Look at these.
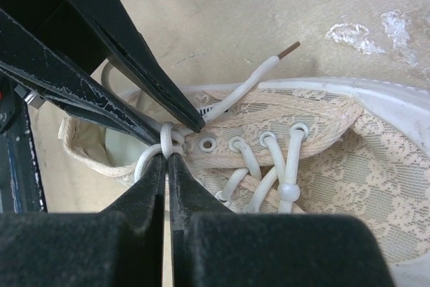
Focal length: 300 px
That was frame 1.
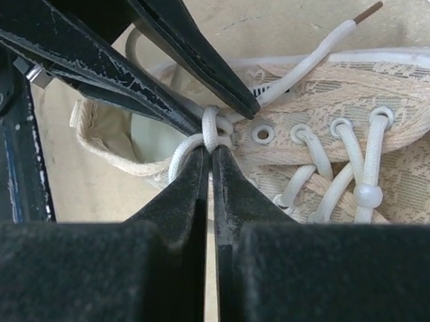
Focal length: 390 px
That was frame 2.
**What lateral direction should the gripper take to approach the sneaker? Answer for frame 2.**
right

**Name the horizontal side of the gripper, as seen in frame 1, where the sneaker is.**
right

